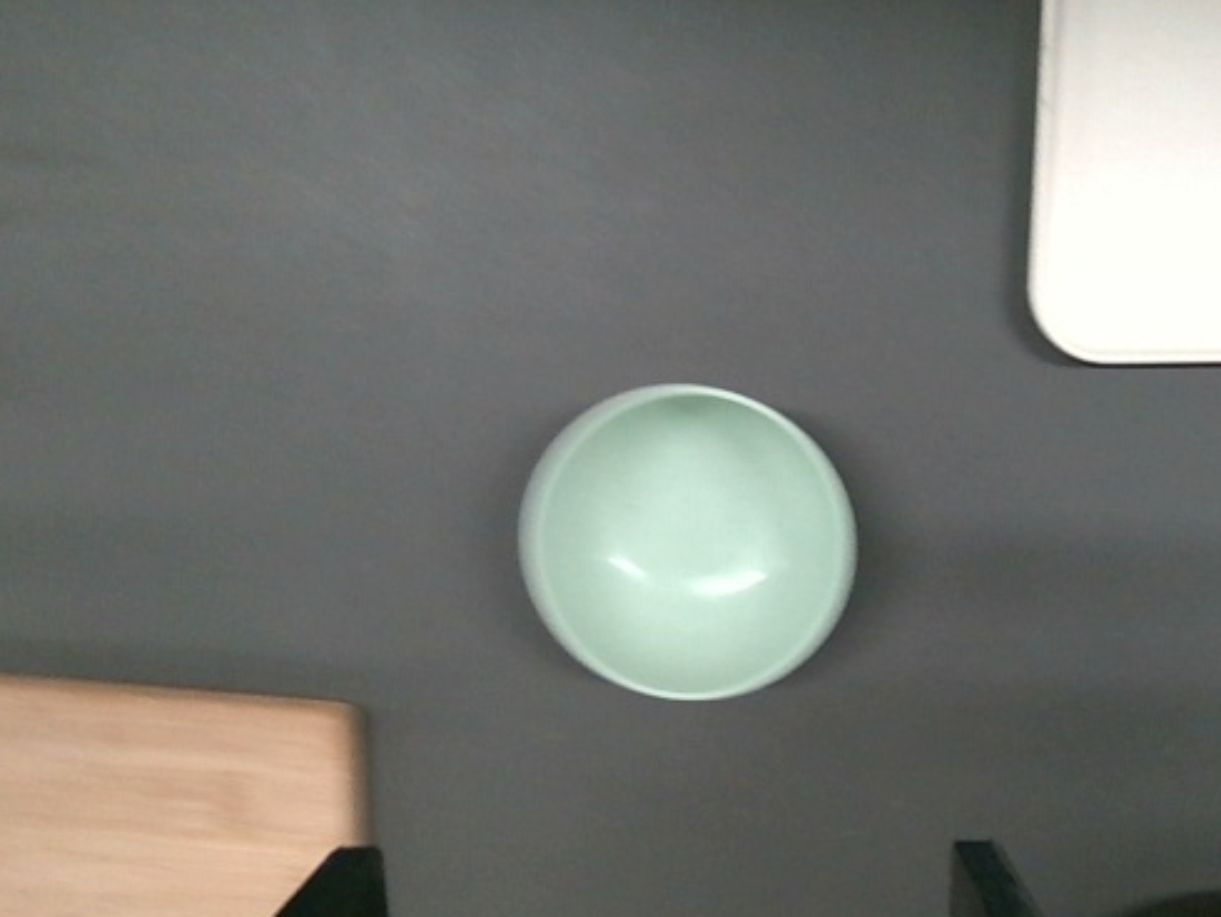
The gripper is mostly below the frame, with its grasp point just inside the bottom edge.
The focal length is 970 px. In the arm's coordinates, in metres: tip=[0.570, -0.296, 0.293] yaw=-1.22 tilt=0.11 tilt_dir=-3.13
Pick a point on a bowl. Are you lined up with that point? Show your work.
Bowl: pixel (688, 539)
Spot straight below the gripper: (733, 555)
Error right in the image ≈ -0.021 m
Error up in the image ≈ 0.008 m
Image right, in the arm's axes = (cos(yaw), sin(yaw)) = (cos(-1.22), sin(-1.22)) = (0.344, -0.939)
Image up, in the arm's axes = (-sin(yaw), cos(yaw)) = (0.939, 0.344)
Move = error right × image right + error up × image up = -0.021 × (0.344, -0.939) + 0.008 × (0.939, 0.344) = (0.000, 0.022) m
Target = tip + move = (0.570, -0.296) + (0.000, 0.022) = (0.570, -0.274) m
Distance to move = √(0.000² + 0.022²) = 0.022 m
Lined up (within 0.02 m)? 0.022 ≥ 0.02, so no
